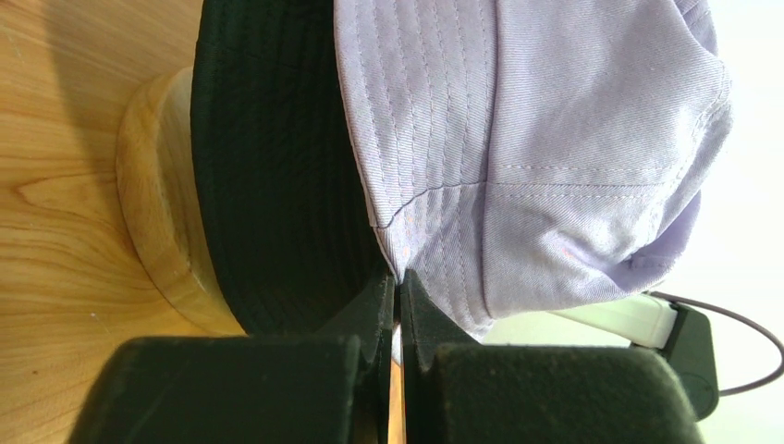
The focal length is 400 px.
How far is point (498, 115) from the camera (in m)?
0.126
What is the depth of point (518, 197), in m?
0.133
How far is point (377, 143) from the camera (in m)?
0.117
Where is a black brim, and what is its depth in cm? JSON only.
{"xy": [295, 252], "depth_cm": 15.0}
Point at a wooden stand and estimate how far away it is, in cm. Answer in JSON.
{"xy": [156, 184], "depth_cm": 16.2}
